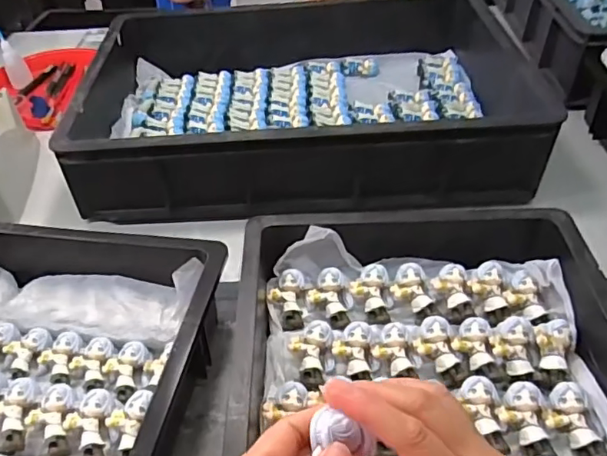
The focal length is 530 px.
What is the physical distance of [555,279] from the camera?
503 mm

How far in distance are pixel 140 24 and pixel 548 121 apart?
0.627 meters

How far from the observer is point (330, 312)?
51.2cm

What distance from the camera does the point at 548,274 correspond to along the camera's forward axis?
1.663 ft

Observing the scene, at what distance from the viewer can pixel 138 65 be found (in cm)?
91.8

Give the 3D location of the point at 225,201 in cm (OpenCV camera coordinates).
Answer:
(-9.7, -3.2, 65.3)

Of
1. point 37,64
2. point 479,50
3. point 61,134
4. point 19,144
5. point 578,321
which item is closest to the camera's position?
point 578,321

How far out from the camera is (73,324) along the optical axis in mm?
512

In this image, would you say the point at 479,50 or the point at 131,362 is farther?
the point at 479,50

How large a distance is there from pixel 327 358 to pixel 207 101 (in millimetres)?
508

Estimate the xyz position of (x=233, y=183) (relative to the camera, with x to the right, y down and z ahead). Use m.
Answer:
(-0.085, -0.053, 0.641)

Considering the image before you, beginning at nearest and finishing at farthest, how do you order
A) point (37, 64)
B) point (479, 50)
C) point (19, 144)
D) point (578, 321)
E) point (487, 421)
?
point (487, 421)
point (578, 321)
point (19, 144)
point (479, 50)
point (37, 64)

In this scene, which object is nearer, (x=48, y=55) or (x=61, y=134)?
(x=61, y=134)

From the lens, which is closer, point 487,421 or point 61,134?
point 487,421

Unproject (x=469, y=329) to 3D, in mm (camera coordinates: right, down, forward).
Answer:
(147, 92, 484)

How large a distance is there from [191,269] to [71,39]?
0.854 m

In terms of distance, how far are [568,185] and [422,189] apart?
19.9cm

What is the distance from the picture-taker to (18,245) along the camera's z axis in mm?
560

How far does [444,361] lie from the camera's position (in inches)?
18.27

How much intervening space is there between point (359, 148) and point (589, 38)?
0.371m

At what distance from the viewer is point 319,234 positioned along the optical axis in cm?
51.4

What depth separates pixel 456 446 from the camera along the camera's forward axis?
0.250 metres

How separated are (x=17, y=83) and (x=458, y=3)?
2.509ft
